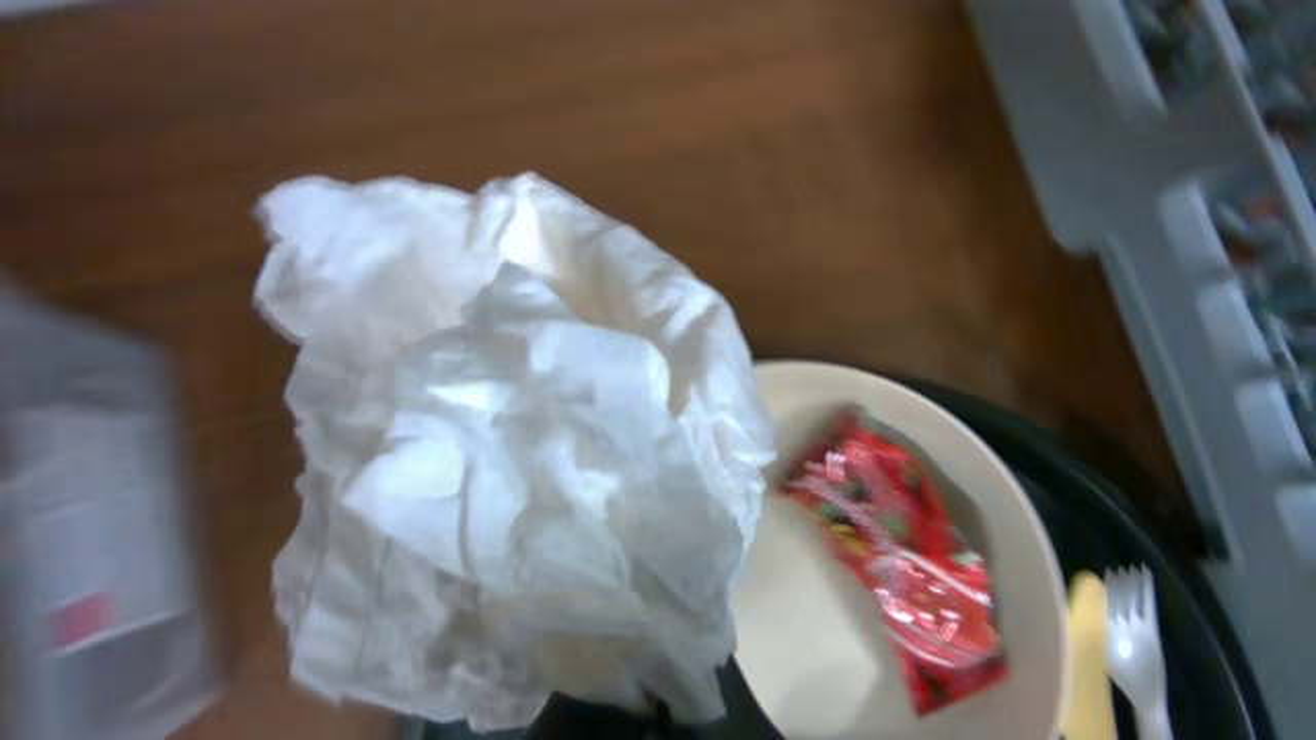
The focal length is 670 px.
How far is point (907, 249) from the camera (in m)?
0.327
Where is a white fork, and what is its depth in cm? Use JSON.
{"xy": [1136, 660], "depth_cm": 28.8}
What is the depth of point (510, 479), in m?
0.099
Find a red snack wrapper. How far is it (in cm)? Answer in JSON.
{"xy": [860, 482], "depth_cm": 27.8}
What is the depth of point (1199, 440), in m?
0.279
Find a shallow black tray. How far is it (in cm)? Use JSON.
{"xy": [1103, 537], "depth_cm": 30.0}
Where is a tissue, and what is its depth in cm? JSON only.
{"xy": [523, 393], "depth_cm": 10.2}
